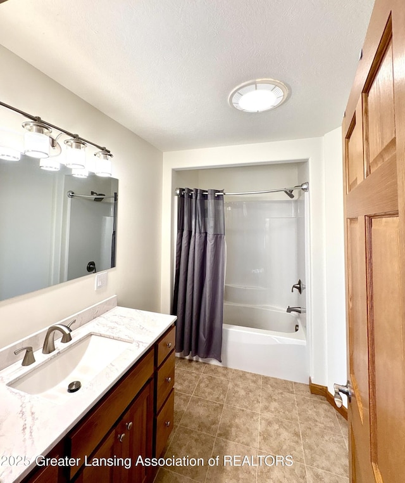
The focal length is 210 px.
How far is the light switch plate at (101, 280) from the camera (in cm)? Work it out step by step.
Edges: (101, 272), (100, 288)
True span: about 12.3 cm
Span in pixels = sqrt((101 - 100)^2 + (288 - 272)^2) = 16 px
Depth = focal length * true span / span in pixels = 210 * 12.3 / 16 = 161.4 cm
